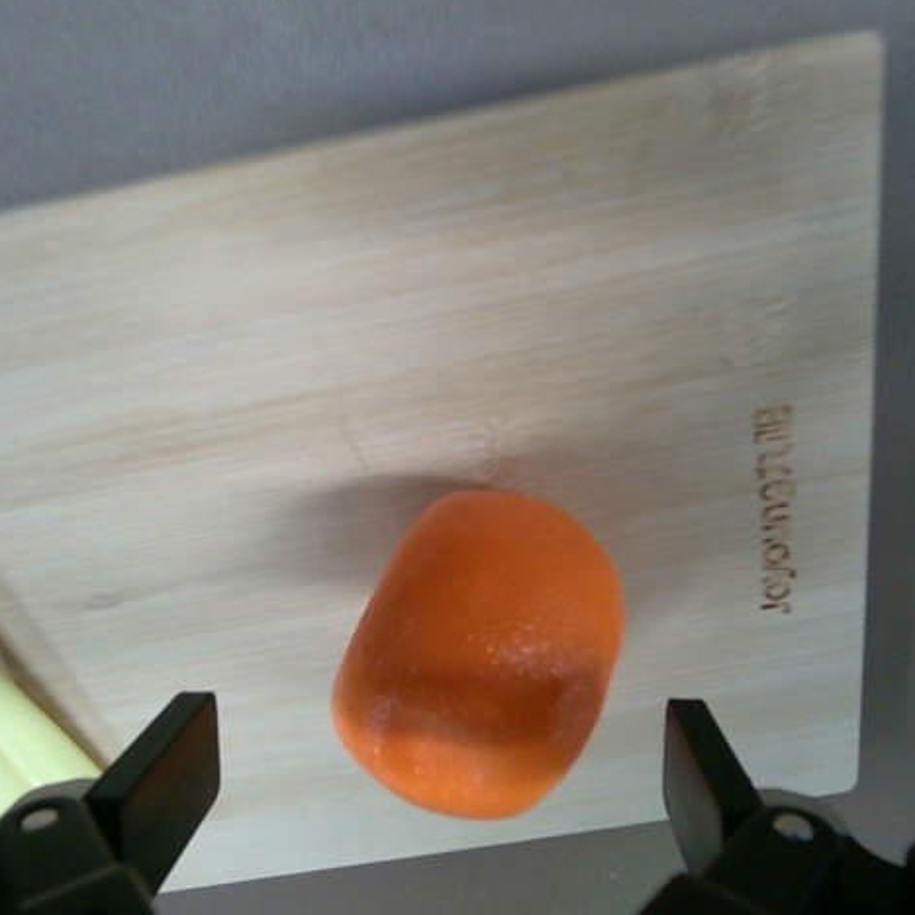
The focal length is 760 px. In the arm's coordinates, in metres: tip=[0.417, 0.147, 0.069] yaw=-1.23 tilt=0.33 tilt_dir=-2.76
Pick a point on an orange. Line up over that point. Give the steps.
Orange: at (481, 655)
Spot straight below the gripper: (442, 740)
Gap right in the picture ≈ 0.009 m
Gap up in the picture ≈ 0.023 m
Picture right, in the arm's axes = (cos(yaw), sin(yaw)) = (cos(-1.23), sin(-1.23)) = (0.334, -0.942)
Picture up, in the arm's axes = (-sin(yaw), cos(yaw)) = (0.942, 0.334)
Move = gap right * picture right + gap up * picture up = 0.009 * (0.334, -0.942) + 0.023 * (0.942, 0.334) = (0.025, -0.001) m
New position = tip + move = (0.417, 0.147) + (0.025, -0.001) = (0.442, 0.146) m
Distance to move = sqrt(0.025^2 + (-0.001)^2) = 0.025 m
Lined up before the move (within 0.02 m)? 0.025 >= 0.02, so no
